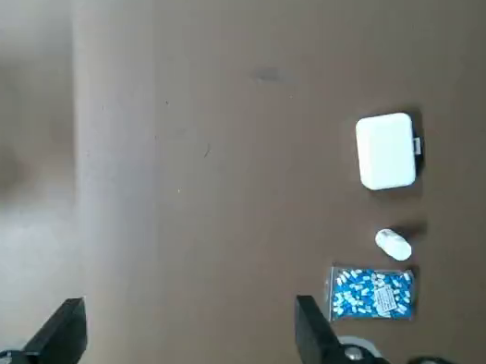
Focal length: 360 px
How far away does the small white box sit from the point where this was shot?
In this image, the depth of the small white box is roughly 517 mm.
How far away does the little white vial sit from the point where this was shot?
In this image, the depth of the little white vial is roughly 526 mm.
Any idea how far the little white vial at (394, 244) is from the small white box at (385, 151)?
The distance of the little white vial from the small white box is about 139 mm.
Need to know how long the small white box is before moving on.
In the real world, the longest dimension of the small white box is about 105 mm.
